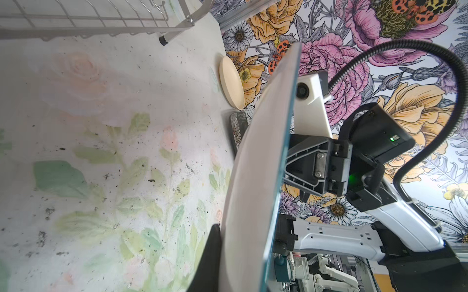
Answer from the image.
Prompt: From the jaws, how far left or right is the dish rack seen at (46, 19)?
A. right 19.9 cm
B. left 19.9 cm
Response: B

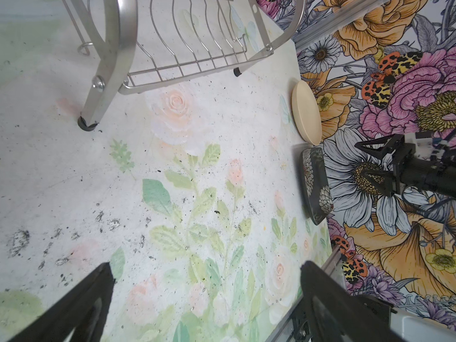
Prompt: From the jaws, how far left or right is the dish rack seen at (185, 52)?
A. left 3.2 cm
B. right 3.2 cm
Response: A

